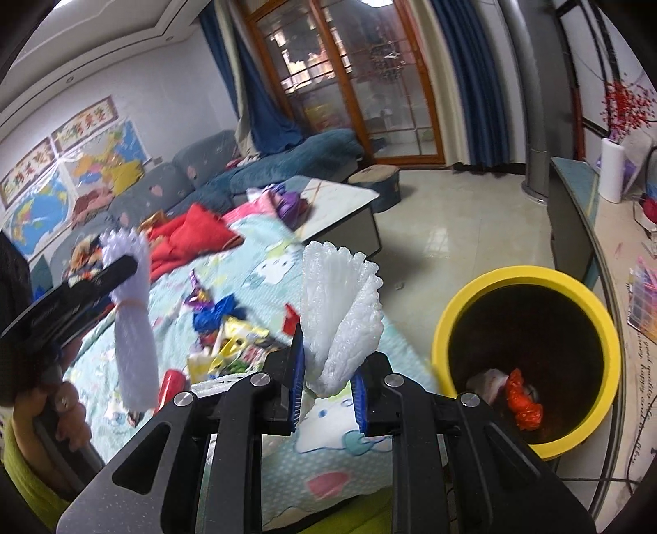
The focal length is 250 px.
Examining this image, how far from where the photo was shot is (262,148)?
224.7 centimetres

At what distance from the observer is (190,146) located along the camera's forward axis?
2407mm

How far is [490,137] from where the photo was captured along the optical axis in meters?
1.318

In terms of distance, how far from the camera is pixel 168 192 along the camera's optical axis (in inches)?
86.68

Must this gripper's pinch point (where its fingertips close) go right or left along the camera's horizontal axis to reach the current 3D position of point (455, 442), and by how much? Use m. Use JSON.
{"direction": "right", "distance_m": 0.038}

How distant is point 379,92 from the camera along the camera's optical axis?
1.865 metres

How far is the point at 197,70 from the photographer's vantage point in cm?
229.0

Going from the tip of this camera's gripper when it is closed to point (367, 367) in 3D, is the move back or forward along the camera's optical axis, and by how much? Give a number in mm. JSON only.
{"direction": "back", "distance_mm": 39}

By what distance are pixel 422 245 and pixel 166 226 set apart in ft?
3.715

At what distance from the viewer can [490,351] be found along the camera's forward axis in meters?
0.366

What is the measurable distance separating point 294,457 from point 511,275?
0.352 meters

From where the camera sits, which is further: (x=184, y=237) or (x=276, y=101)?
(x=276, y=101)

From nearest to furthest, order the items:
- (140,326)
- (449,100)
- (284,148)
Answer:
1. (140,326)
2. (449,100)
3. (284,148)

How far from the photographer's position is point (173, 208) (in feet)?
7.317

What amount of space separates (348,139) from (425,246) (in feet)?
4.483

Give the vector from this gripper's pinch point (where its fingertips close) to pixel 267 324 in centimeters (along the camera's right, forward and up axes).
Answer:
(-7.6, 18.0, -3.3)

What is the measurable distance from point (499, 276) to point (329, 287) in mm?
314

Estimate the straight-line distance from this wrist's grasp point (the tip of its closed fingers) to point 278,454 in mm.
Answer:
132

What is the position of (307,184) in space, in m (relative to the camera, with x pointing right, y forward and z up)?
(-0.090, 1.173, 0.412)

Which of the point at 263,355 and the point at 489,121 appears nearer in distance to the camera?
the point at 263,355

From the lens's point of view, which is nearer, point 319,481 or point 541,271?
point 319,481

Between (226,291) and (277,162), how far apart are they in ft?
5.208

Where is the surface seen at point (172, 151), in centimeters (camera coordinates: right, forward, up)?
(-188.8, 242.6, 145.2)

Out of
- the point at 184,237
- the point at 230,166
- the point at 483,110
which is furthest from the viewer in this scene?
the point at 230,166

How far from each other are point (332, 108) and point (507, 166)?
174.8 centimetres

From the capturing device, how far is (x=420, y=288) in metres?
1.011

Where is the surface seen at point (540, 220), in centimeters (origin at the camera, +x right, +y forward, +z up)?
(121.5, 102.7, 27.7)
